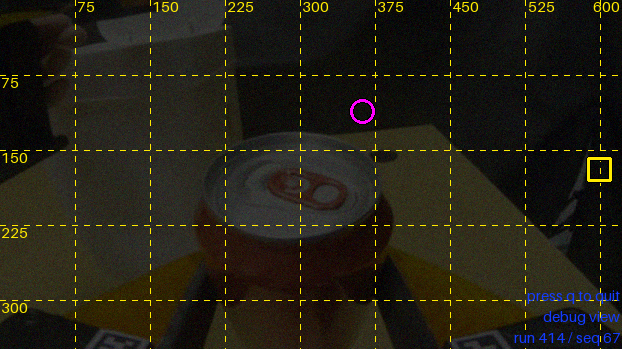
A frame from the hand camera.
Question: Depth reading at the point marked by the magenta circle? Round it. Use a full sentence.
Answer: Measured from the camera, the point marked by the magenta circle is 78 cm away.

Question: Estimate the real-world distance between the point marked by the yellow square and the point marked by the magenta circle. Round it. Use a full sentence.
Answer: The actual distance between the point marked by the yellow square and the point marked by the magenta circle is close to 60 cm.

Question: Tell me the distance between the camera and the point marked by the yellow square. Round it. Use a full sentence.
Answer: From the viewpoint of this photo, the point marked by the yellow square is 68 cm away.

